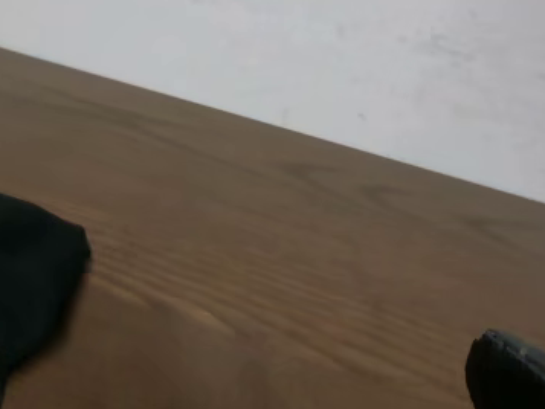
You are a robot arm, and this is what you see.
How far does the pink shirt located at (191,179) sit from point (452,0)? not in this picture
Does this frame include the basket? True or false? false
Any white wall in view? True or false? true
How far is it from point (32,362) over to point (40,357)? 0.5cm
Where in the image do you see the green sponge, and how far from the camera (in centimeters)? not in the image
